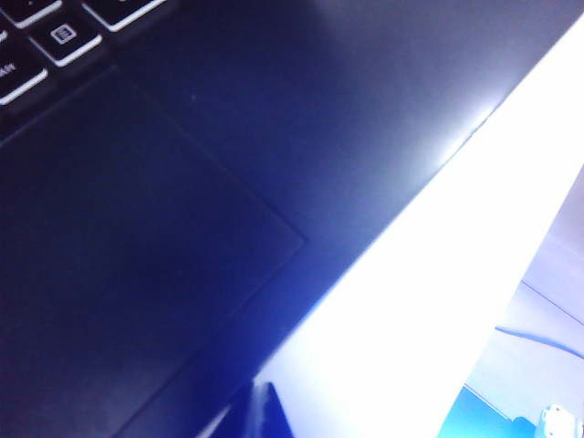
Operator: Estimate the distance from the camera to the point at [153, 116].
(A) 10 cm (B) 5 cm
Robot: A
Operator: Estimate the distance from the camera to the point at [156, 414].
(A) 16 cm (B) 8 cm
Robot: B
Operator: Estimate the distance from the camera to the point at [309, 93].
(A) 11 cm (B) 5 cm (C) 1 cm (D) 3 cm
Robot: A
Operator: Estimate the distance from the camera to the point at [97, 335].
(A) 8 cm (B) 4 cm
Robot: A
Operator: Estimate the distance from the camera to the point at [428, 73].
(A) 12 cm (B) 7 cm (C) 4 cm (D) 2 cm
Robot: A
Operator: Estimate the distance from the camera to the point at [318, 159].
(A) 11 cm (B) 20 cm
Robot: A
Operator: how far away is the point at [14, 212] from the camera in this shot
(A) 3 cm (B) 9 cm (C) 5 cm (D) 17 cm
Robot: B
